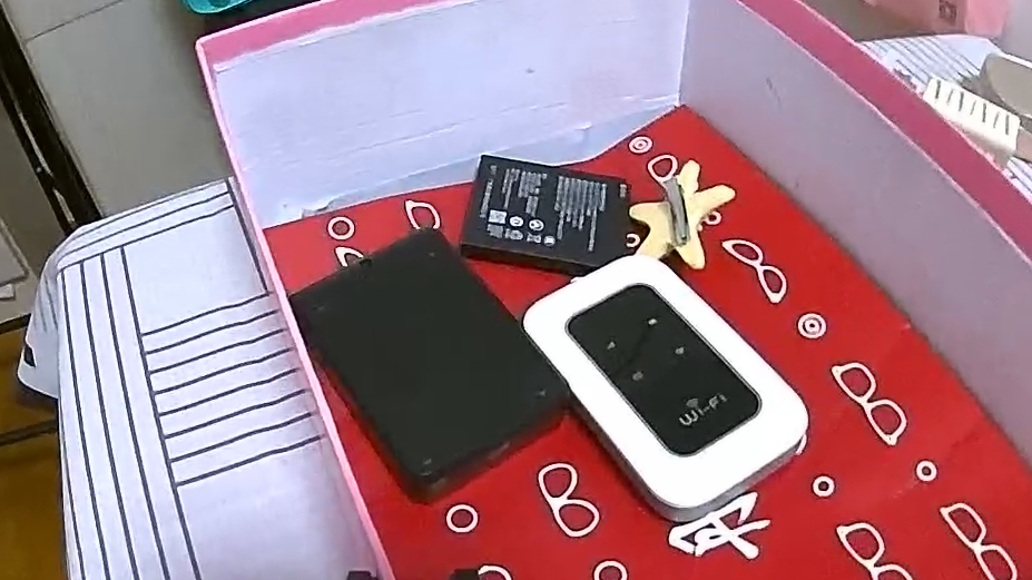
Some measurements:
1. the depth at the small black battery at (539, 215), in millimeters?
~329 millimeters
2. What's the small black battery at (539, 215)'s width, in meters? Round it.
~0.06 meters
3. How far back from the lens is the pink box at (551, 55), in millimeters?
~317 millimeters
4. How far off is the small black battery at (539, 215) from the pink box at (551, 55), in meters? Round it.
~0.07 meters
